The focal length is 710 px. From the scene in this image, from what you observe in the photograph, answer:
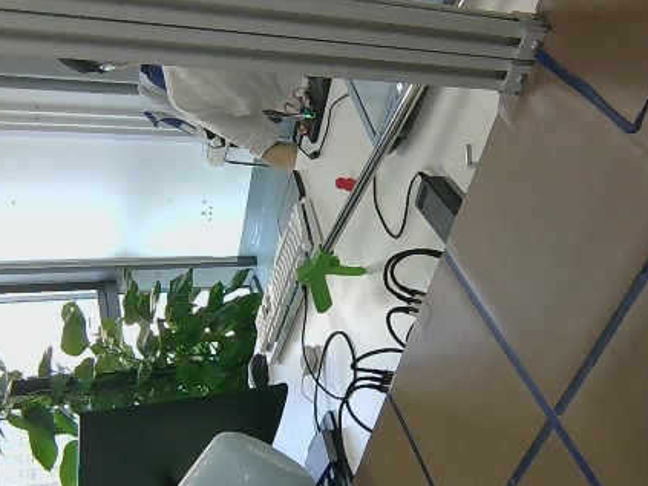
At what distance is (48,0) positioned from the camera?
0.481 m

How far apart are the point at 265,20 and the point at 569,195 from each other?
284mm

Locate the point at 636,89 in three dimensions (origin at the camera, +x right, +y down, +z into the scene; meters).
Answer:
(0.232, -0.114, 0.527)

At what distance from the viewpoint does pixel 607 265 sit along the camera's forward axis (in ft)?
1.829

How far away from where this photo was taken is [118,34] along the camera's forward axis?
0.507 m

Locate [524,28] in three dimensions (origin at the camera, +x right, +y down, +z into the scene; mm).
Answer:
(169, -181, 605)

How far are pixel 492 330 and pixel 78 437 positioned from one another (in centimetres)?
63.8

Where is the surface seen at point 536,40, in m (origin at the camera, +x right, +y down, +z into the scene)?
(0.182, -0.173, 0.613)

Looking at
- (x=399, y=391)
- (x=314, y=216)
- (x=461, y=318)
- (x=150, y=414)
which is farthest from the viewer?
(x=314, y=216)

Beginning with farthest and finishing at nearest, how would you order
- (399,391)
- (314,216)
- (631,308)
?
(314,216) → (399,391) → (631,308)

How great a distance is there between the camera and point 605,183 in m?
0.556

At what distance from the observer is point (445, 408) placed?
0.794 meters

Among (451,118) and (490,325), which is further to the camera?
(451,118)

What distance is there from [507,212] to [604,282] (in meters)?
0.142

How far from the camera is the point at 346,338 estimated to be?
4.063 ft

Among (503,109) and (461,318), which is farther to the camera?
(461,318)

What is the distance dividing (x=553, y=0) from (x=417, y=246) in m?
0.454

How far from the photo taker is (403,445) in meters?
0.896

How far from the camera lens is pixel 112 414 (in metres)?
1.010

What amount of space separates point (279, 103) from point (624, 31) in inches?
46.19

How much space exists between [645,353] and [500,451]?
22.5cm

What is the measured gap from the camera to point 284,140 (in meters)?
1.712

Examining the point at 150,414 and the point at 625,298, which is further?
the point at 150,414
